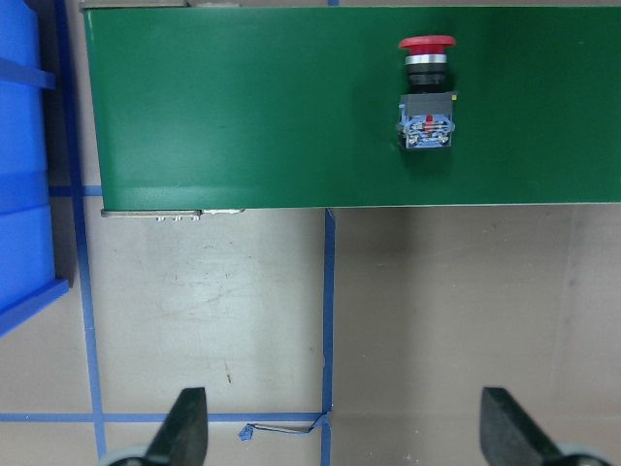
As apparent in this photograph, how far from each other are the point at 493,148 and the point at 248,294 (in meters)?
0.261

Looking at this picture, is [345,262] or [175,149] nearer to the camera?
[175,149]

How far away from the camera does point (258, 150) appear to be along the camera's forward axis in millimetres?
353

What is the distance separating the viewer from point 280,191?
359 mm

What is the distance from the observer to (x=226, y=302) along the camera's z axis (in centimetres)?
45.0

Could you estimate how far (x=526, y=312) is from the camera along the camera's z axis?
0.459 m

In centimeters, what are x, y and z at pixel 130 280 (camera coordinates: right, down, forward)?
(-18.0, 4.5, 44.3)

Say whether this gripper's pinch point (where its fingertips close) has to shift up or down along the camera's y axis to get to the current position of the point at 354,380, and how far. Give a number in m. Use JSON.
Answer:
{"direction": "down", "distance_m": 0.094}

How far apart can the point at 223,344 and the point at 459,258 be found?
25.2cm

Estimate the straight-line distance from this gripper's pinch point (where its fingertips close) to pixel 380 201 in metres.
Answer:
0.222

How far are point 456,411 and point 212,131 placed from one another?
377mm

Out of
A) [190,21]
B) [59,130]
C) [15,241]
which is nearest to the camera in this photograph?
[190,21]

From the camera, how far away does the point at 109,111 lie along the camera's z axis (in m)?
0.344

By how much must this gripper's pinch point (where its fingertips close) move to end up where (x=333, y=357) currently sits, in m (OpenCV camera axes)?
(0.008, 0.069, 0.304)

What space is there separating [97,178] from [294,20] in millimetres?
233

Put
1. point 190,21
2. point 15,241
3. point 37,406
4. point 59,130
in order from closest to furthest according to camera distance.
point 190,21 < point 15,241 < point 59,130 < point 37,406

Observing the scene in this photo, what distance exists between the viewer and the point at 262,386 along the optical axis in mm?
469

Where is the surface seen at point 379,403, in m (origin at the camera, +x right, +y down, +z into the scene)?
(0.071, 0.178, 0.476)

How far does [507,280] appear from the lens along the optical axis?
1.482ft

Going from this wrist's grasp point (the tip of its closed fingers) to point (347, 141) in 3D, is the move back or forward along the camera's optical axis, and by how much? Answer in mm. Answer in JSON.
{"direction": "forward", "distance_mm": 192}

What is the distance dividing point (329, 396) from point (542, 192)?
28.6 cm

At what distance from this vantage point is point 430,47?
1.073 feet

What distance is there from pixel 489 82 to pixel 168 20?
0.807 feet

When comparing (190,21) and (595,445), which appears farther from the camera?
(595,445)

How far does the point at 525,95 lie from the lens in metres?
0.348

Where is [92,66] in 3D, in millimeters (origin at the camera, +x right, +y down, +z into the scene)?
(-165, -126, 337)

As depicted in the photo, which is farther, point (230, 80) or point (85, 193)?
point (85, 193)
